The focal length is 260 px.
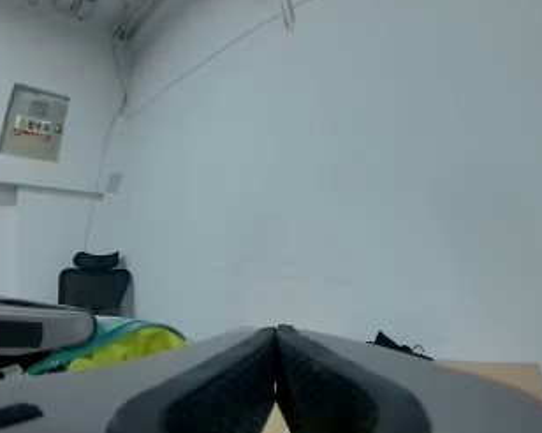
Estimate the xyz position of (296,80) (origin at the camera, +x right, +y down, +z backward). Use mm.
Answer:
(98, -532, -956)

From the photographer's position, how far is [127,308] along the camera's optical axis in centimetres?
174.2

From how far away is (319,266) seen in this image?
0.87 metres

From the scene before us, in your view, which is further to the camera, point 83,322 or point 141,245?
point 141,245

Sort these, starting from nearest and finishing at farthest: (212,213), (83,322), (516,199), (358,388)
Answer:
1. (358,388)
2. (83,322)
3. (516,199)
4. (212,213)

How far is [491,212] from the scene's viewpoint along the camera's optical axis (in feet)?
1.84

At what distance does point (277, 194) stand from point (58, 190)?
180.0cm

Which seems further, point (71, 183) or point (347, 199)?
point (71, 183)

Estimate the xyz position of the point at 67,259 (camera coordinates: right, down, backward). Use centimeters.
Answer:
(-152.0, 34.2, -172.4)

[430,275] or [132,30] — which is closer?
[430,275]

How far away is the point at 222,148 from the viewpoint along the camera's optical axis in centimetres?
120.1

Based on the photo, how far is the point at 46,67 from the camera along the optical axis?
1.56 metres

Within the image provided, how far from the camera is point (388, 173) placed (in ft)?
2.43

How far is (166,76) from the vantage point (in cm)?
161.9

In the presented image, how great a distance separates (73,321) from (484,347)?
2.777 ft

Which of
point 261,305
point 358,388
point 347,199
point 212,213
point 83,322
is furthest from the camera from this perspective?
point 212,213

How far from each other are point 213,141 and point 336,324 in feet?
3.16

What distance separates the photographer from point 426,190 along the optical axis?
0.67 meters

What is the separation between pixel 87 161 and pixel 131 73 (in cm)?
91.1

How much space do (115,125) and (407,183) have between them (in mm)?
2274

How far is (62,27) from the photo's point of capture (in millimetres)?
1603

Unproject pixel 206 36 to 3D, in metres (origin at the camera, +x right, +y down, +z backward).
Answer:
(-0.390, -1.063, -1.356)

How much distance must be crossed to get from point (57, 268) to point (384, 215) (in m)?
2.15
